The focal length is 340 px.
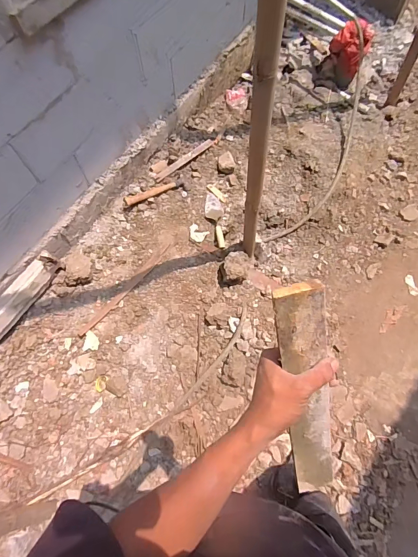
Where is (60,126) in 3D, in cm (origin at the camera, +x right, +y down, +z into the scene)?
(-48.5, -49.9, 111.7)

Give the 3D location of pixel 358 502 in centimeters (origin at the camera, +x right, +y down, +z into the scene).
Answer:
(52.6, 78.7, 119.8)

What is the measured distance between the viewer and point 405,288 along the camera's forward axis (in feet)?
4.991

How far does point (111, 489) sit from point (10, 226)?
0.982m

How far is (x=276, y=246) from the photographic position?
167.4cm

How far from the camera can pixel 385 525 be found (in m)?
1.156

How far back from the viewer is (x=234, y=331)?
4.609 ft

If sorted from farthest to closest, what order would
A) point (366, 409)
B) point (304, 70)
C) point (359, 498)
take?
point (304, 70), point (366, 409), point (359, 498)

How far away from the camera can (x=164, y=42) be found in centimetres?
132.4

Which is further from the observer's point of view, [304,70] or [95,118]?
[304,70]

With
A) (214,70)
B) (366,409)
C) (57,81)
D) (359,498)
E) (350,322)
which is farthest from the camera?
(214,70)

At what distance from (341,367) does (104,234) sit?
46.23 inches

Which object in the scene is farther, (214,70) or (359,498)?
(214,70)

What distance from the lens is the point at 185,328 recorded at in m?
1.421

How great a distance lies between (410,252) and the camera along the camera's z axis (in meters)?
1.609

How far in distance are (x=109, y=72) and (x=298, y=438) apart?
1252 mm

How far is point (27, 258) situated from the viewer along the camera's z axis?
4.246 ft

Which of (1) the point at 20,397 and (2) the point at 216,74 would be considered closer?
(1) the point at 20,397

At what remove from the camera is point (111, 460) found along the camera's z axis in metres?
1.242

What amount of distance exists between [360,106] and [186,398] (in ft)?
5.701

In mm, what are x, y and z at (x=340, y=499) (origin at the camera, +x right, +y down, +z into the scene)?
(464, 781, 1206)

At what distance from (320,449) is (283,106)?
5.954 feet

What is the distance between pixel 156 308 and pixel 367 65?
193.2 cm
